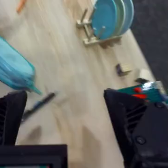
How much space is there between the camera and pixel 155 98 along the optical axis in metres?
0.503

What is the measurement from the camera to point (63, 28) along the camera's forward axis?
0.512 m

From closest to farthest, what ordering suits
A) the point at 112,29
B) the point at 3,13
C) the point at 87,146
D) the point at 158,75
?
1. the point at 87,146
2. the point at 112,29
3. the point at 3,13
4. the point at 158,75

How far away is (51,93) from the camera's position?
1.411 ft

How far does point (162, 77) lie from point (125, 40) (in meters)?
1.246

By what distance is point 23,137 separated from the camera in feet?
1.266

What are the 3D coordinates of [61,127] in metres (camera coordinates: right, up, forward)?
(-0.055, -0.107, 0.417)

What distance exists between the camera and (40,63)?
457mm

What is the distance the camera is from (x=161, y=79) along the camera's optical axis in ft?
5.387

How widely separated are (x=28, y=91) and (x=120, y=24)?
0.287 m

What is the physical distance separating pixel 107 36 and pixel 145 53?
1346mm

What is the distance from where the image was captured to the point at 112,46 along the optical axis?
1.751 ft

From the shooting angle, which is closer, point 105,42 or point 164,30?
point 105,42

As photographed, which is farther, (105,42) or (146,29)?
(146,29)

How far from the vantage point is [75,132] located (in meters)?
0.423

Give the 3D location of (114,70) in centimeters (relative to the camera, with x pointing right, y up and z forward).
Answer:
(8.6, 4.0, 50.8)

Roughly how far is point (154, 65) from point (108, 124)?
4.551 ft
